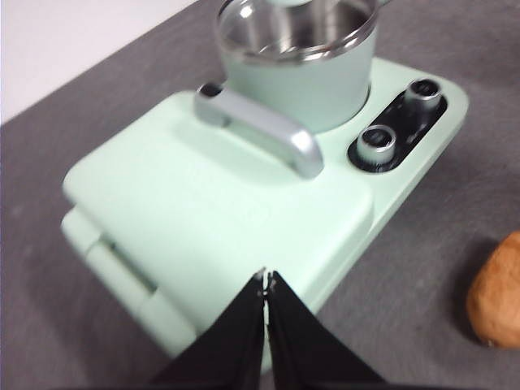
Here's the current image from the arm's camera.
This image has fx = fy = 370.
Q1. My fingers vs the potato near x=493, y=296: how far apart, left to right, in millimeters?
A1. Right by 164 mm.

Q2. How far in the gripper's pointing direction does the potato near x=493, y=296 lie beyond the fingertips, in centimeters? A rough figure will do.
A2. 12 cm.

